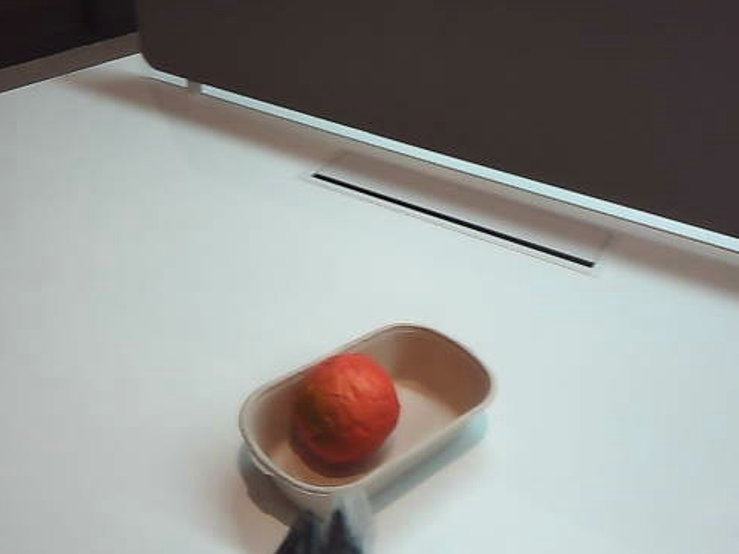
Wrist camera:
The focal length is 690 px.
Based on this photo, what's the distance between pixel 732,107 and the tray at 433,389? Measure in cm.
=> roughly 44.7 cm
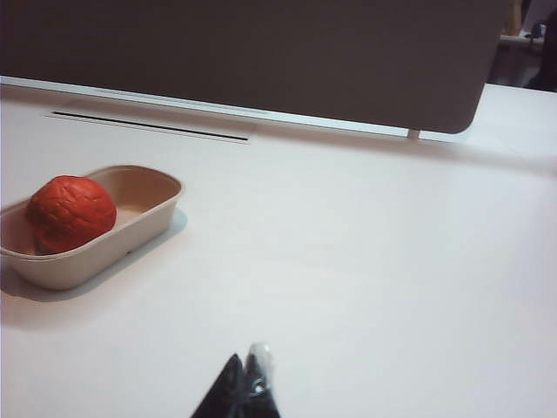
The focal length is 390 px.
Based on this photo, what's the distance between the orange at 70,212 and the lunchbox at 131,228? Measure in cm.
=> roughly 5.2 cm
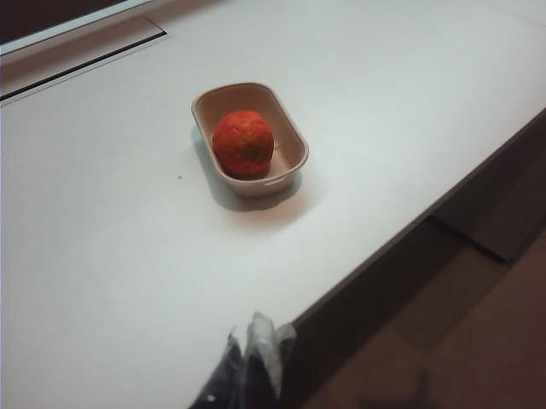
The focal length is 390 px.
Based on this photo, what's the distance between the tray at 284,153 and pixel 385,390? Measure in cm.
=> roughly 80.4 cm
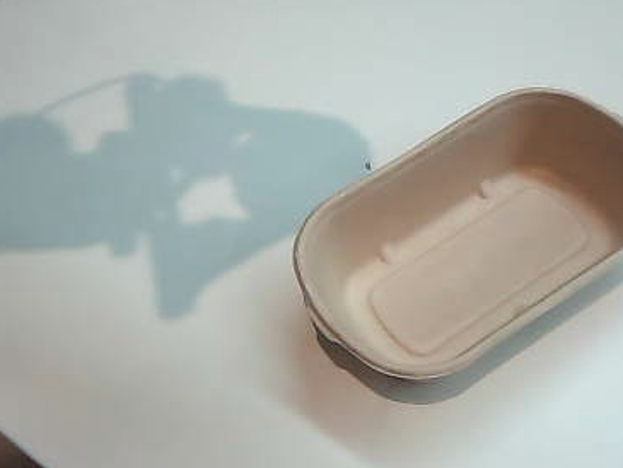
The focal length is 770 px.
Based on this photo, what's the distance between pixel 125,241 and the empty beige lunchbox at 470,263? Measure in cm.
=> roughly 19.8 cm
